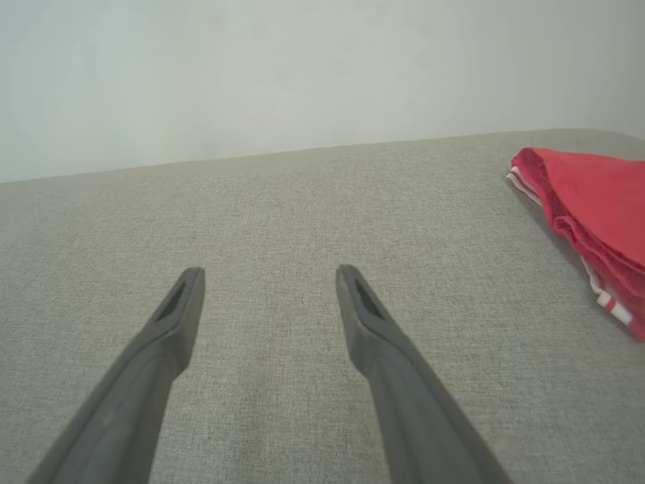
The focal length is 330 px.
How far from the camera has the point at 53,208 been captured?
340 mm

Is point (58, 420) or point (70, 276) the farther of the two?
point (70, 276)

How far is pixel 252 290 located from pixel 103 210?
0.215 meters

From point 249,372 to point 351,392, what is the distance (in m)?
0.056

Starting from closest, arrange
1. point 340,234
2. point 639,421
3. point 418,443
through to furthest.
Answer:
point 418,443
point 639,421
point 340,234

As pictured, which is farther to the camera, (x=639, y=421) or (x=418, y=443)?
(x=639, y=421)

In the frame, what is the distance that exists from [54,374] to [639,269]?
0.330 meters

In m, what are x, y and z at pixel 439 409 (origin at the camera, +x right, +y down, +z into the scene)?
(0.022, 0.032, 0.063)

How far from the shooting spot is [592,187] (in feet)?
0.818

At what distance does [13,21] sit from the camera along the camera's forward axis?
462 millimetres

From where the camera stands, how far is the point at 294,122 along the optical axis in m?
0.559

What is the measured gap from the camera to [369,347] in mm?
83

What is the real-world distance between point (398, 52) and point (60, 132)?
59.2 cm

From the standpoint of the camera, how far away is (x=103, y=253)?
0.850 ft

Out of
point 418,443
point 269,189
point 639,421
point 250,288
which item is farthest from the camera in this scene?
point 269,189

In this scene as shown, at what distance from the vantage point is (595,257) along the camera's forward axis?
0.206 metres

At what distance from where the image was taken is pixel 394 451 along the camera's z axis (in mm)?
64

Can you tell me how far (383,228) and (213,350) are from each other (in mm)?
155

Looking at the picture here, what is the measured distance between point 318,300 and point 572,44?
1.798ft

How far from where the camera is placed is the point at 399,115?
0.557 metres

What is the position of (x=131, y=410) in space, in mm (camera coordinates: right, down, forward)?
(-37, 33, 58)

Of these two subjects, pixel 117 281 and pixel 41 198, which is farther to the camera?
pixel 41 198

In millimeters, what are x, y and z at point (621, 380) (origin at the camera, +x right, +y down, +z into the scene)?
(146, 68, 168)
